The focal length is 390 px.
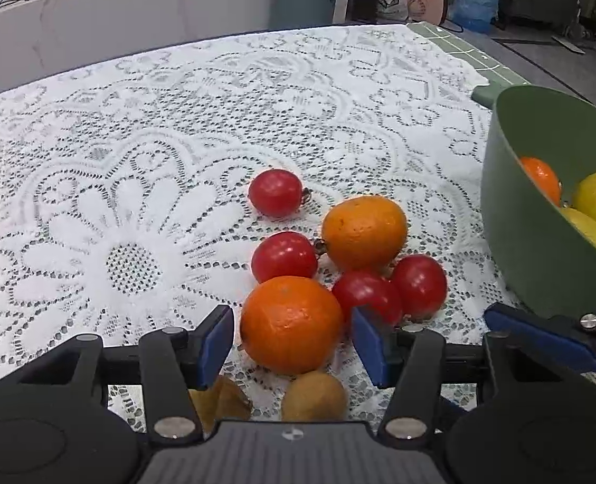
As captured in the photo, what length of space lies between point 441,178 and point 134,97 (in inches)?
10.63

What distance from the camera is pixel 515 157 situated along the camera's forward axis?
0.538ft

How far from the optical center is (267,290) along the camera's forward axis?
161 millimetres

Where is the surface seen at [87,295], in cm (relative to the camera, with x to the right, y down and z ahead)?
(-11.1, 3.0, 18.7)

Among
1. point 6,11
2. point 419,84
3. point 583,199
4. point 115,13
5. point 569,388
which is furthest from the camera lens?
point 115,13

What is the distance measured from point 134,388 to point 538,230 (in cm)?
20.0

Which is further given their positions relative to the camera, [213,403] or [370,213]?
[370,213]

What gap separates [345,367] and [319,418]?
0.040m

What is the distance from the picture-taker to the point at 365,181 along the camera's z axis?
26.6cm

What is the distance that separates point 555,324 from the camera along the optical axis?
13.1 cm

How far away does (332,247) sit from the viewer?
0.201 m

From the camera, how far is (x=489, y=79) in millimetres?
432

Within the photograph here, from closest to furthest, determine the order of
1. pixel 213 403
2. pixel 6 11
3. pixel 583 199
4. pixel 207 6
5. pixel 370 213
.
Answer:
pixel 213 403, pixel 370 213, pixel 583 199, pixel 6 11, pixel 207 6

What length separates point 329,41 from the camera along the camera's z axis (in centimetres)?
43.7

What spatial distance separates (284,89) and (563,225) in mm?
269

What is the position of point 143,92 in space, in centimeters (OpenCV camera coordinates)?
(-14.1, -13.5, 32.2)

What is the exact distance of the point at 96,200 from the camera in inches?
9.02

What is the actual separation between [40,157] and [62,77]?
0.147 m

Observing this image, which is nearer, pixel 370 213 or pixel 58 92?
pixel 370 213

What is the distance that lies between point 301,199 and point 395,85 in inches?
8.73

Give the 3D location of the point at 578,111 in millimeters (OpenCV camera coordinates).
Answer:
(225, -101, 243)

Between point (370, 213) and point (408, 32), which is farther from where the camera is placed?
point (408, 32)

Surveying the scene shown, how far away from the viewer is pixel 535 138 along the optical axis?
0.830 feet
